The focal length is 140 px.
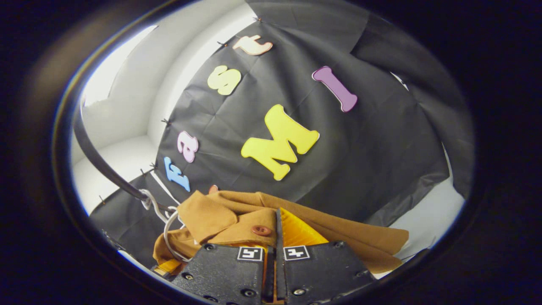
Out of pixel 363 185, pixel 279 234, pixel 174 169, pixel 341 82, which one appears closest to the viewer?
pixel 279 234

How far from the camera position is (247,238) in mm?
81

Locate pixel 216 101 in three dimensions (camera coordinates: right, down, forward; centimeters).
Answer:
(-31.9, -35.5, 66.9)

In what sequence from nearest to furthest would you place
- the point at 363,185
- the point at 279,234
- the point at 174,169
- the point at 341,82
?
the point at 279,234 < the point at 341,82 < the point at 363,185 < the point at 174,169

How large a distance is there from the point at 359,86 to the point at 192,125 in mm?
989

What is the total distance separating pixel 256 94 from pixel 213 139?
35.9cm

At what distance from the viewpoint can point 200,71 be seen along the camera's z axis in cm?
65.6

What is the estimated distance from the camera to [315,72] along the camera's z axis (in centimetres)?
53.3

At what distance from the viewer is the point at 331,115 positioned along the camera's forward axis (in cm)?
57.5

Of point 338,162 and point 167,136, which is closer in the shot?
point 338,162

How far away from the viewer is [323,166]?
0.643 metres

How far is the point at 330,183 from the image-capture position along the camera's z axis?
2.190ft

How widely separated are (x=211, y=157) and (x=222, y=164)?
83mm

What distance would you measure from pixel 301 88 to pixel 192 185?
942 mm

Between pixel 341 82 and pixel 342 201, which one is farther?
pixel 342 201

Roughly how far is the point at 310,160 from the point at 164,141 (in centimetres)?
101.2

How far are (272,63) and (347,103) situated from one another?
1.501 ft

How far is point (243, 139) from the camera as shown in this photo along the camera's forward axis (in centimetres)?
67.2

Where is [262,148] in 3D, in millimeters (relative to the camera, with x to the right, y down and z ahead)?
(-47, -41, 661)

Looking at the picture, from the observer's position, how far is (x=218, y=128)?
688mm

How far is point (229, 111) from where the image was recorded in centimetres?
66.1

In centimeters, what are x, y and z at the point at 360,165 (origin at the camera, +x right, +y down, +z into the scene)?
(48.3, 5.9, 62.6)

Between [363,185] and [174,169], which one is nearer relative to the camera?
[363,185]
